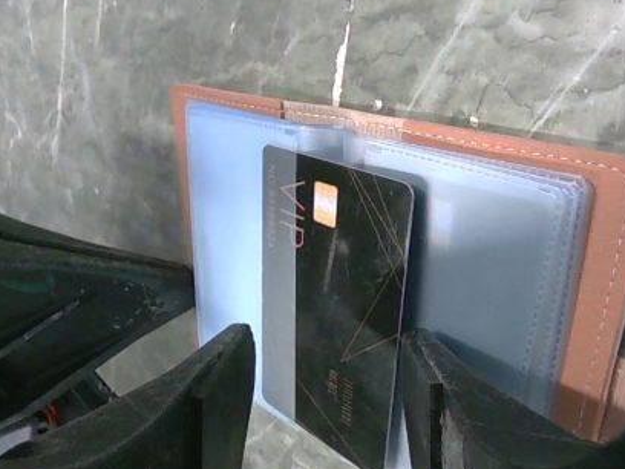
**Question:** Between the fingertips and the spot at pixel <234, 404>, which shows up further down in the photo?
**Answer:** the spot at pixel <234, 404>

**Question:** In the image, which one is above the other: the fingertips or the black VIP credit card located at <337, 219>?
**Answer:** the black VIP credit card located at <337, 219>

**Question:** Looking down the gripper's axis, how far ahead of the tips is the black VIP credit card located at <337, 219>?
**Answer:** 2.6 centimeters

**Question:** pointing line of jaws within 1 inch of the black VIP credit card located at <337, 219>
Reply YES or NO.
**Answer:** YES

